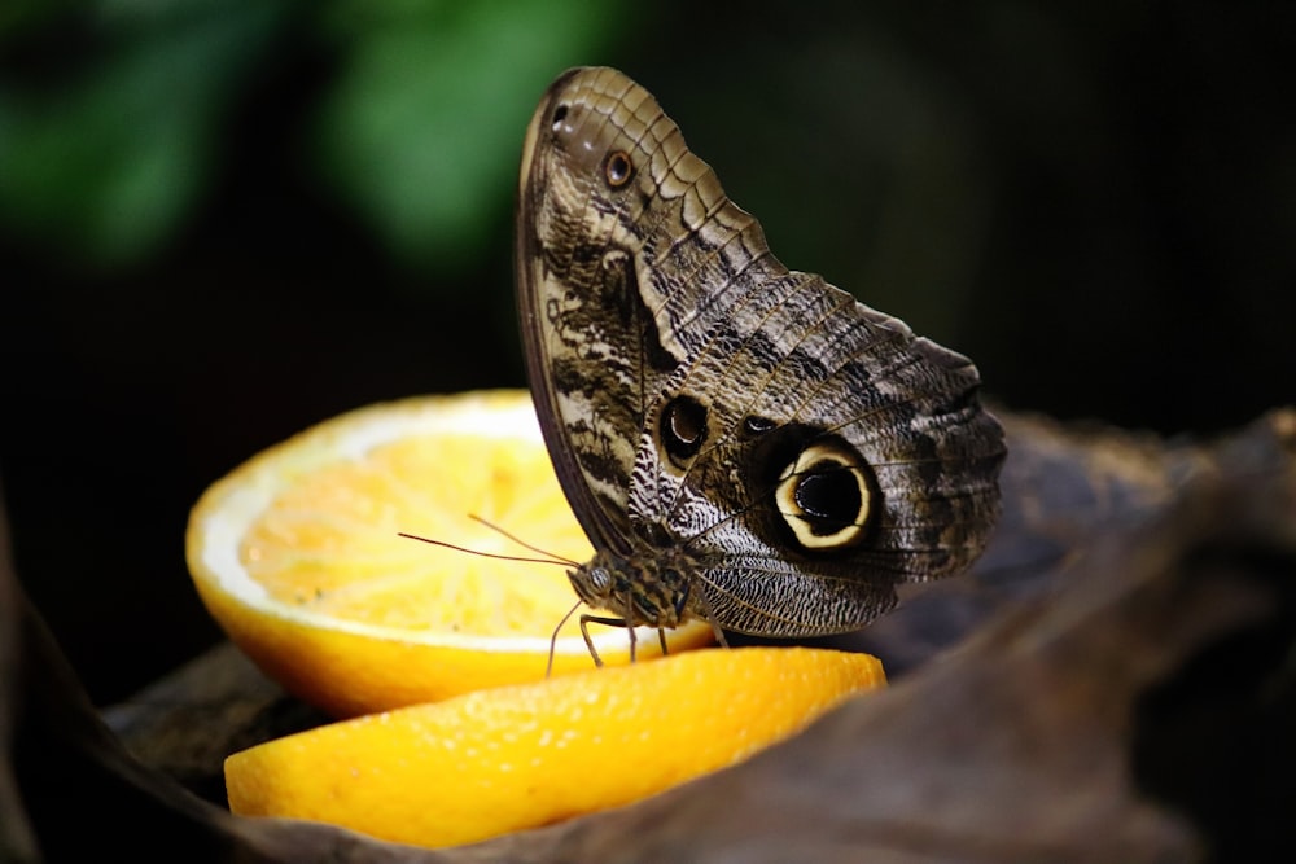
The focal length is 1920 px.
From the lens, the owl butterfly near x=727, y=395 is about 25.6 centimeters away.
